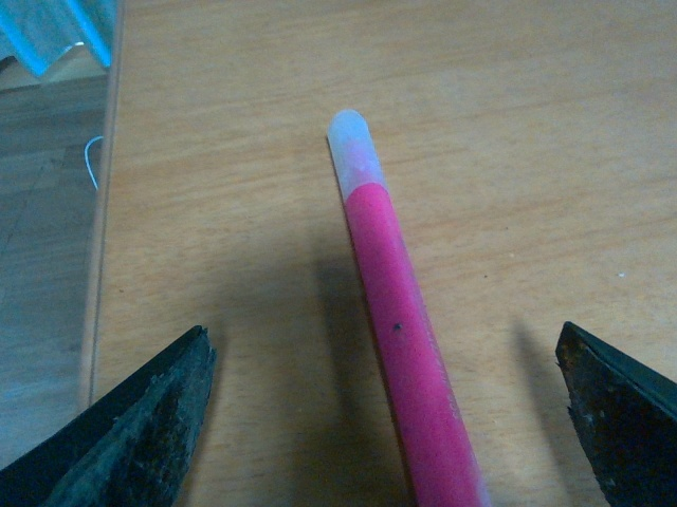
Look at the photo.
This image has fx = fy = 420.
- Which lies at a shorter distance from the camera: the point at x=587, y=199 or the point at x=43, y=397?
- The point at x=587, y=199.
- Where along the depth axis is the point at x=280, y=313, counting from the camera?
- 12.8 cm.
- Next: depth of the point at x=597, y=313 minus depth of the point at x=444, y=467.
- 3.1 cm.
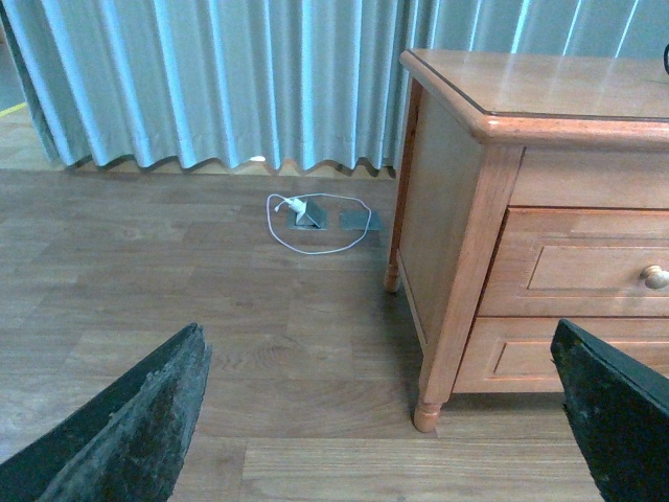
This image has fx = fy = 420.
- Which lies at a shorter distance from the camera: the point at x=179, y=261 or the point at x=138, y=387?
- The point at x=138, y=387.
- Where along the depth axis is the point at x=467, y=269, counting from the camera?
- 47.1 cm.
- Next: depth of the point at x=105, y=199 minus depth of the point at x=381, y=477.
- 75.1 cm.
